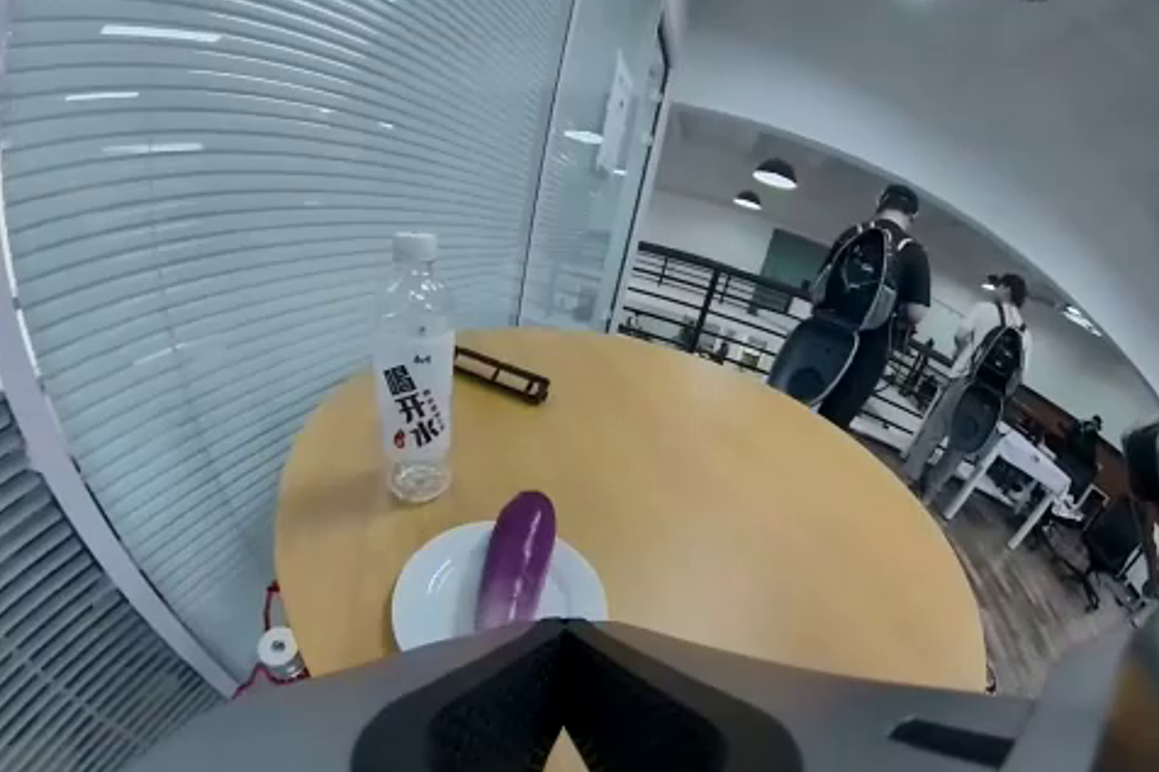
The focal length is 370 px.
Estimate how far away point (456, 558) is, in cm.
28.1
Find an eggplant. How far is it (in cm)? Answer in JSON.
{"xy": [512, 556], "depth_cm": 24.7}
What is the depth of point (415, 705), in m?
0.06
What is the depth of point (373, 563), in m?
0.27
